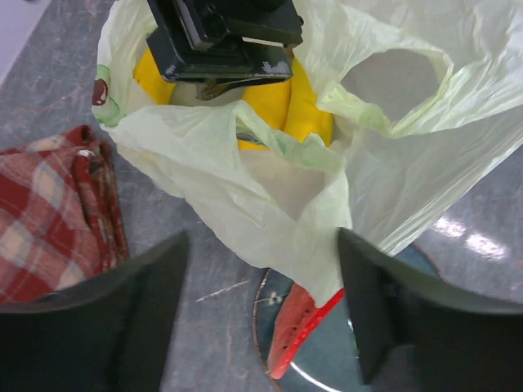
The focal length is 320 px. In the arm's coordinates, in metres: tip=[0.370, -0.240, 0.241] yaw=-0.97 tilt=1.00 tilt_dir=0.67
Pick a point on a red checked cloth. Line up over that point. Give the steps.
Red checked cloth: pixel (50, 204)
Going straight down, the gripper lands at: (286, 235)
Gap right in the image ~ -0.268 m
Gap up in the image ~ 0.036 m
Image right, in the arm's axes = (cos(yaw), sin(yaw)) = (cos(-0.97), sin(-0.97)) = (0.565, -0.825)
Image up, in the arm's axes = (-sin(yaw), cos(yaw)) = (0.825, 0.565)
Move = gap right * image right + gap up * image up = -0.268 * (0.565, -0.825) + 0.036 * (0.825, 0.565) = (-0.122, 0.241) m
Target = tip + move = (0.370, -0.240) + (-0.122, 0.241) = (0.248, 0.001) m
Distance to move = sqrt((-0.122)**2 + 0.241**2) = 0.270 m
Lined up to begin with (within 0.02 m)? 0.270 >= 0.02, so no
